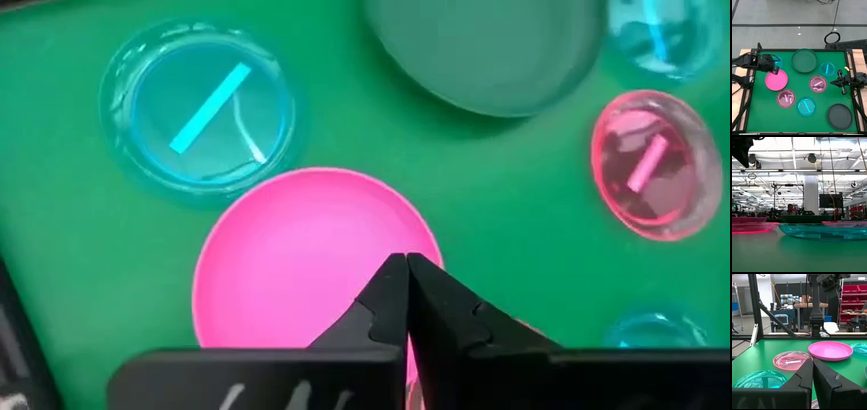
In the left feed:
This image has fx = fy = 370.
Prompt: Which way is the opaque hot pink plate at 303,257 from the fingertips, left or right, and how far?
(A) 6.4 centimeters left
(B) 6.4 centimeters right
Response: (A) 6.4 centimeters left

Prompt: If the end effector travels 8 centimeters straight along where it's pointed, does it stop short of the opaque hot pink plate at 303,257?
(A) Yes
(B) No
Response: (A) Yes

